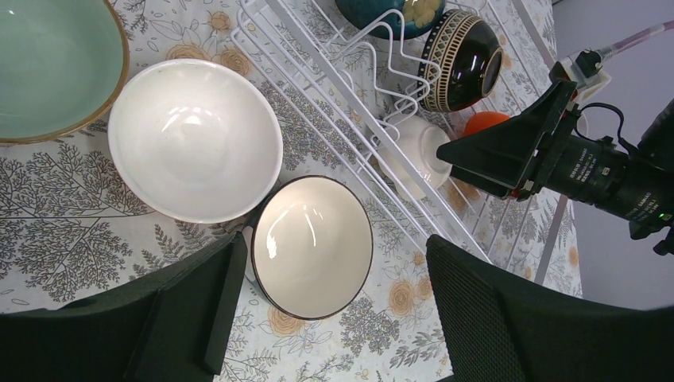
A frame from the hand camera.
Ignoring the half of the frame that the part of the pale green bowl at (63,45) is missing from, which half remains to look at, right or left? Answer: left
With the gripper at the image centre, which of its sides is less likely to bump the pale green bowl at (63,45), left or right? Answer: right
